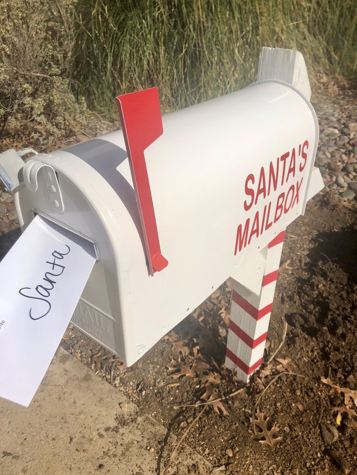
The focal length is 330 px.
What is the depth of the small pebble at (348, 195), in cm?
350.6
